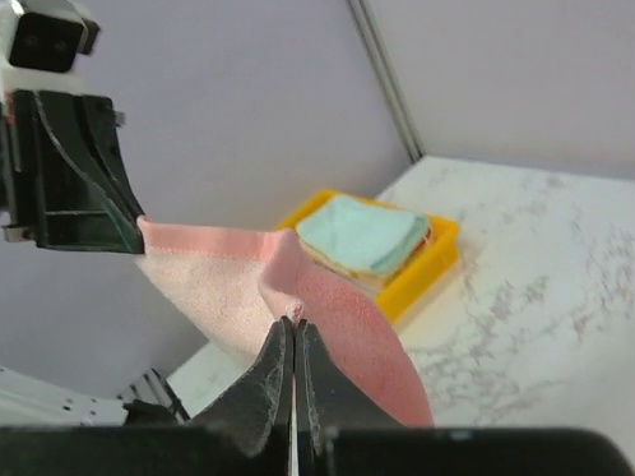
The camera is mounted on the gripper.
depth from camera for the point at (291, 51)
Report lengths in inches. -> It's 37.2 inches away.
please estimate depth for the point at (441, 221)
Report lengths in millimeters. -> Close to 769 millimeters.
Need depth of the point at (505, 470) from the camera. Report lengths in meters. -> 0.031 meters.
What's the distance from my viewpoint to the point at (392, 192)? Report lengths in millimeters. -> Around 1039 millimeters.
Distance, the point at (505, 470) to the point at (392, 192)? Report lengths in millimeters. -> My estimate is 1023 millimeters.
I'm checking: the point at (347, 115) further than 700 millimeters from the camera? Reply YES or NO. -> YES.
